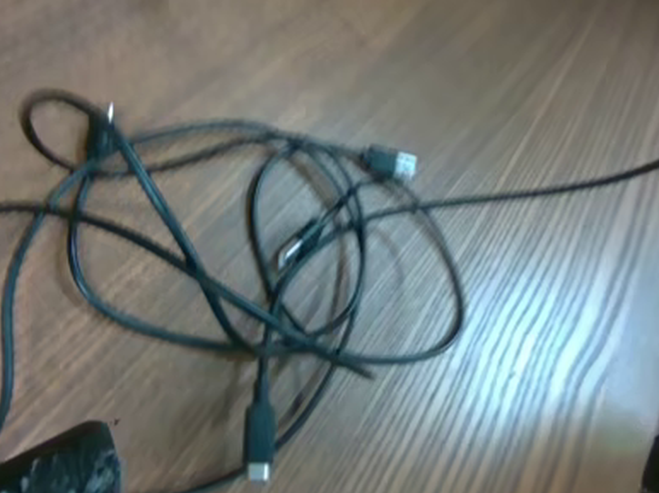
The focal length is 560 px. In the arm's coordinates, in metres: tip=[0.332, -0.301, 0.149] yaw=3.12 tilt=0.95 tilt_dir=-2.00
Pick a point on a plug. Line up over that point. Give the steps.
Plug: pixel (393, 164)
Going straight down, the gripper lands at: (189, 472)
Offset right in the picture ≈ 0.093 m
Offset up in the picture ≈ 0.177 m
Picture right, in the arm's axes = (cos(yaw), sin(yaw)) = (cos(3.12), sin(3.12)) = (-1.000, 0.022)
Picture up, in the arm's axes = (-sin(yaw), cos(yaw)) = (-0.022, -1.000)
Move = offset right · picture right + offset up · picture up = 0.093 · (-1.000, 0.022) + 0.177 · (-0.022, -1.000) = (-0.097, -0.175) m
Goal = tip + move = (0.332, -0.301) + (-0.097, -0.175) = (0.235, -0.476) m
Distance to move = √((-0.097)² + (-0.175)²) = 0.200 m
Lined up before the move (within 0.02 m)? 0.200 ≥ 0.02, so no
